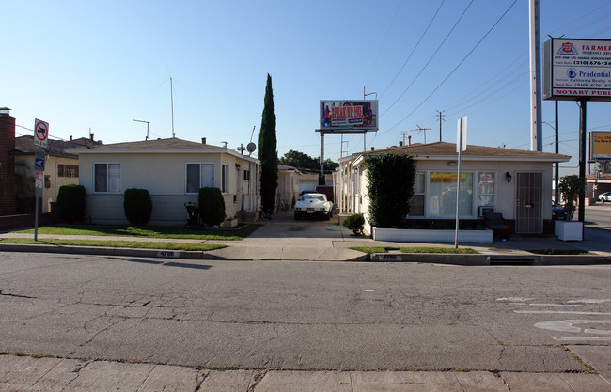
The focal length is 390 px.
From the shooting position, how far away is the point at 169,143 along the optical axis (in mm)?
17766

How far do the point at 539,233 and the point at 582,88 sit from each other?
5361 millimetres

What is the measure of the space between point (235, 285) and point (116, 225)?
1110 centimetres

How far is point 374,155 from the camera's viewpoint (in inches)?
534

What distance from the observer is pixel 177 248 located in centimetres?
1077

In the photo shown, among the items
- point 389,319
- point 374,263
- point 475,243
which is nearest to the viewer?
point 389,319

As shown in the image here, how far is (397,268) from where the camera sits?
30.4ft

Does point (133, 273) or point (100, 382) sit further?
point (133, 273)

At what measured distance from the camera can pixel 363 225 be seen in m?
14.7

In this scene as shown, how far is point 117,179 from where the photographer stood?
1683cm

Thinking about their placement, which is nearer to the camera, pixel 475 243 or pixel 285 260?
pixel 285 260

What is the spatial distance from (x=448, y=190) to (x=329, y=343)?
440 inches

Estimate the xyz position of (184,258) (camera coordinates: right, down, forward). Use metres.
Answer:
(-3.16, 1.65, 10.29)

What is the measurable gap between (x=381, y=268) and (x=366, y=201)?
21.8ft

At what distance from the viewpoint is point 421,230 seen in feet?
42.3

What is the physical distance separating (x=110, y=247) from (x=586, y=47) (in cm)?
1702

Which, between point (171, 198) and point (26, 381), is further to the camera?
point (171, 198)

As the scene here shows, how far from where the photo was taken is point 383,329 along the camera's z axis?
5.02m

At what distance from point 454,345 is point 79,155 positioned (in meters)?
17.1

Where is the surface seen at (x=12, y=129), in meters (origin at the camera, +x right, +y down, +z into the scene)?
(-13.88, -3.16, 18.67)

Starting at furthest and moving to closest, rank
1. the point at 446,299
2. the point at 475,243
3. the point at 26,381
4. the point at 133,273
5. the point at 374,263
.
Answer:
the point at 475,243 → the point at 374,263 → the point at 133,273 → the point at 446,299 → the point at 26,381

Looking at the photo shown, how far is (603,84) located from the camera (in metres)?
13.9

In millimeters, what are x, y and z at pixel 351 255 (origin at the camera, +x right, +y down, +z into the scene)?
(1228, 1595, 10609)
